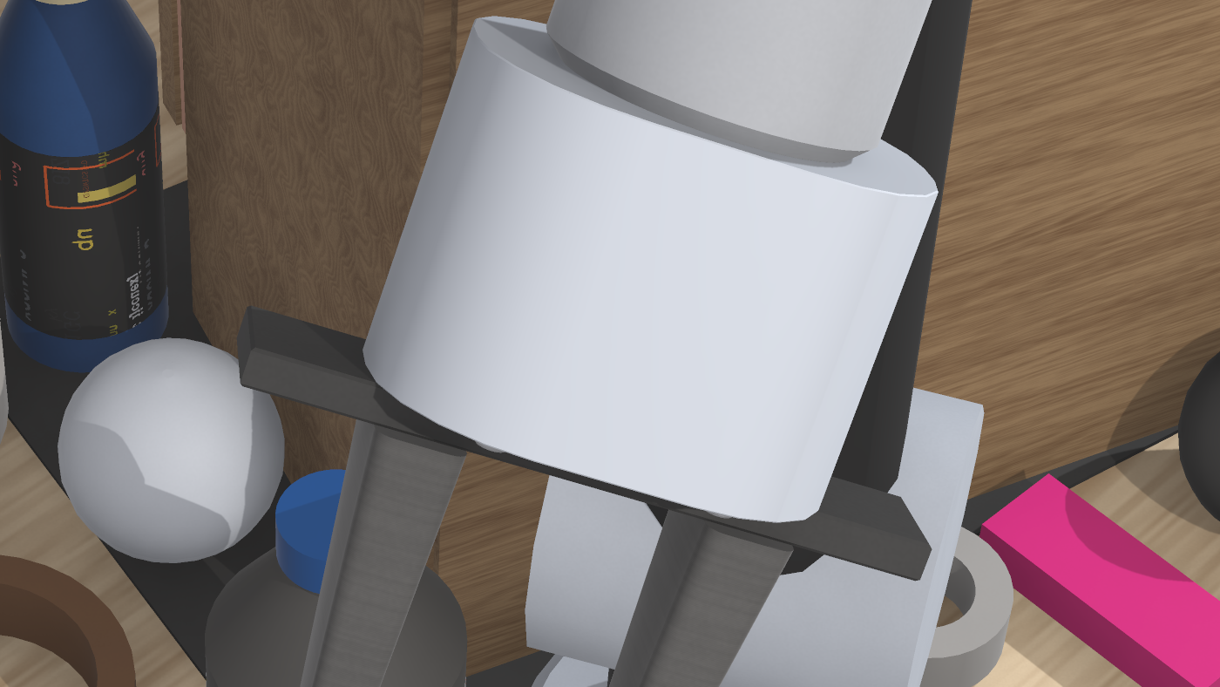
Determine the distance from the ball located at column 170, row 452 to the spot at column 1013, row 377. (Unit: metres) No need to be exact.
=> ~0.25 m
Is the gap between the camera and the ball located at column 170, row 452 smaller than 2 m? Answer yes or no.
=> yes
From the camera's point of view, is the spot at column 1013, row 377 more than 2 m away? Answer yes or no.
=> no
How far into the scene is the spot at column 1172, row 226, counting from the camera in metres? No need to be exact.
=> ~1.05 m
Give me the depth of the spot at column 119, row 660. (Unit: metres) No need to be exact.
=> ~1.01 m
